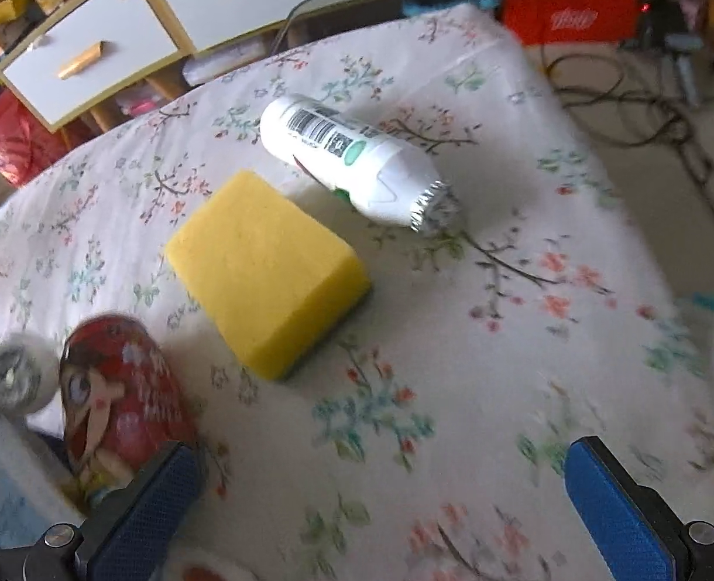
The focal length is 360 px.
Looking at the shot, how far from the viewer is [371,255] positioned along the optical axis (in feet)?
0.537

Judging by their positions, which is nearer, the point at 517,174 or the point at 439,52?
the point at 517,174

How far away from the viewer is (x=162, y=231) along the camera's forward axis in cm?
21.2

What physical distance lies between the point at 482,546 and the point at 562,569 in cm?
2.8

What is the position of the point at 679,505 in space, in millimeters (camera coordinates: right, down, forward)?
(103, 68, 87)

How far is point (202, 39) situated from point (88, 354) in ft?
2.104

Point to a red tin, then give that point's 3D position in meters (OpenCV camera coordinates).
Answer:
(120, 403), at (-0.089, 0.041, 0.131)

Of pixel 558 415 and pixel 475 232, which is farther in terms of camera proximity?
pixel 475 232

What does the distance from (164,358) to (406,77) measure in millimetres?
194

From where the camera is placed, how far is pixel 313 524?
12.2cm

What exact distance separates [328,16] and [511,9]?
324 millimetres

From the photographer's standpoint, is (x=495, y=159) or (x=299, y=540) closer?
(x=299, y=540)

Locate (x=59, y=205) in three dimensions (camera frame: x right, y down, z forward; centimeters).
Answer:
(-25.1, -7.3, 27.5)

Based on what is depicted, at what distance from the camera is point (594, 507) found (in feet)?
0.248

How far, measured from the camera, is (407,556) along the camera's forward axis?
0.109 m

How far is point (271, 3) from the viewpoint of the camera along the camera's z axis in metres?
0.523

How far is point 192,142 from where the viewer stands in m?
0.244

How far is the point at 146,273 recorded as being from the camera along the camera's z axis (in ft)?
0.659
